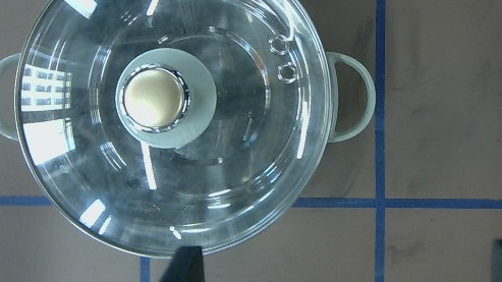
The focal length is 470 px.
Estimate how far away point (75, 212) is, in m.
0.360
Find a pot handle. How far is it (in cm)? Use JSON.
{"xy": [334, 58], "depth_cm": 40.2}
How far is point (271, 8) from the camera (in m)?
0.391
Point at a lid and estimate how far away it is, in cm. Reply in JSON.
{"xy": [174, 91], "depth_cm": 30.6}
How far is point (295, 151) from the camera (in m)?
0.385
